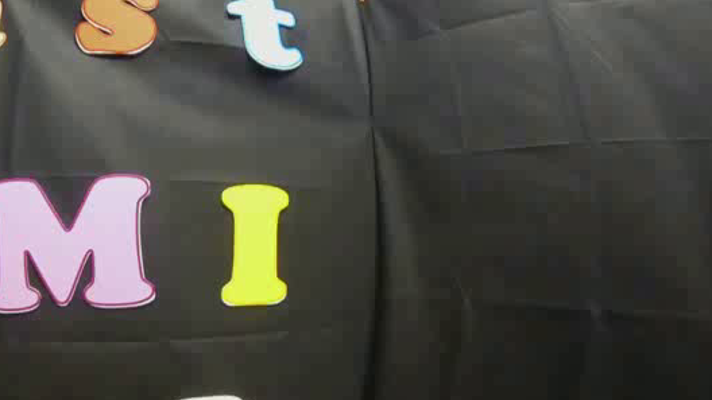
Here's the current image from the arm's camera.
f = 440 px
1. Say which is more distant from the camera: pixel (383, 7) or pixel (215, 205).
pixel (383, 7)
2. Find the distance between pixel (327, 6) and the camera. Answer in mm. Roughly is fine.
1310
3. Relative to the camera, is pixel (204, 113) farther off than pixel (53, 353)?
Yes.
4. 2000 mm — is pixel (246, 111) closer than that to the camera?
Yes.
5. Work out how far pixel (85, 108) is from the camera's viewpoint. Answer in mm. Roughly is fine.
802
6. Distance from pixel (383, 7) to pixel (204, 113) (mm)? Roughly is fine.
756
